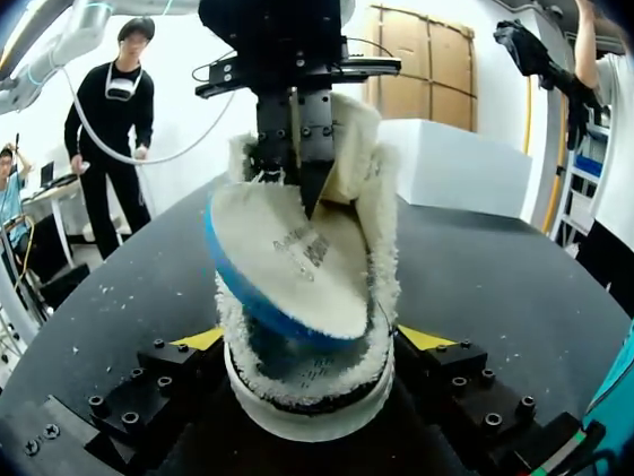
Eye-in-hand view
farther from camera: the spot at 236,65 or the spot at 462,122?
spot at 462,122
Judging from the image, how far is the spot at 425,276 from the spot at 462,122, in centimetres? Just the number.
161.1
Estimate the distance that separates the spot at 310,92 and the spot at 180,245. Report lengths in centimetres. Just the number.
18.7
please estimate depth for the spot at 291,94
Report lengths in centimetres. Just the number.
13.2
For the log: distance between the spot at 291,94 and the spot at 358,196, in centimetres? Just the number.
7.9
